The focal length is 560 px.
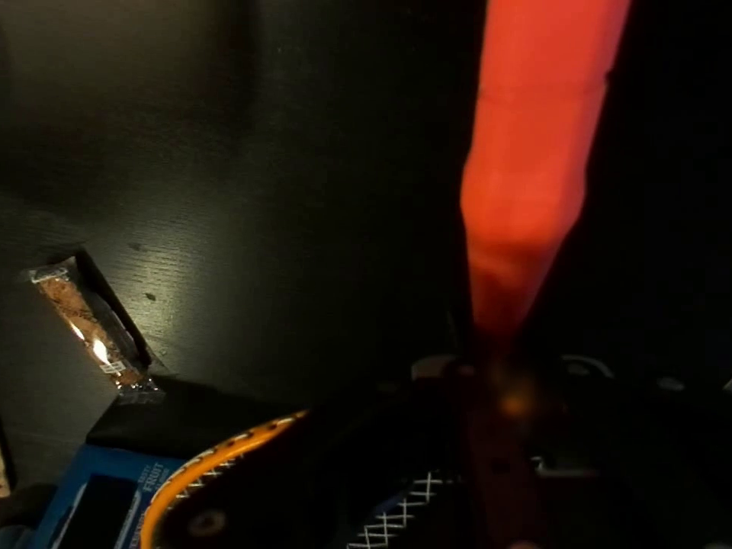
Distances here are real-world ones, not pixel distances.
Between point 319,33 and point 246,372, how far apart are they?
316mm

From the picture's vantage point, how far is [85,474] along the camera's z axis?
1.930ft

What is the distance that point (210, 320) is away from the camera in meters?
0.507

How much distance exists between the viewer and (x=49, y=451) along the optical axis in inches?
24.40

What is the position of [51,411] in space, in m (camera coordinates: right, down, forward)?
(-0.317, 0.138, 0.580)

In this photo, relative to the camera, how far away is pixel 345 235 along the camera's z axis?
455 millimetres

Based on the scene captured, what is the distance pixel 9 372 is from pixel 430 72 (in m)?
0.478

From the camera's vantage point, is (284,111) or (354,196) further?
(354,196)

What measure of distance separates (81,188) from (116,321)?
0.126 m

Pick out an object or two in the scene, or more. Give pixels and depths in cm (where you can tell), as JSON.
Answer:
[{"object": "handle", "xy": [540, 137]}, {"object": "blue box", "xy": [99, 496], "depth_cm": 57.7}, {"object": "wrapped bar", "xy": [90, 329], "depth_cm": 49.3}]

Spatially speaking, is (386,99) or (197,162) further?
(197,162)

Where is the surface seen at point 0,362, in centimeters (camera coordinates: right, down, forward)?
(-34.3, 8.3, 54.2)

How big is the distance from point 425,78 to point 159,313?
30.5cm

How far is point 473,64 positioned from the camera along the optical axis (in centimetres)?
37.9

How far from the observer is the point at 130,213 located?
45.2cm

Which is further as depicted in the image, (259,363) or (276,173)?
(259,363)

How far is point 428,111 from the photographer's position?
0.398 meters

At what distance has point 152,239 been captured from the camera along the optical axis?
1.523ft
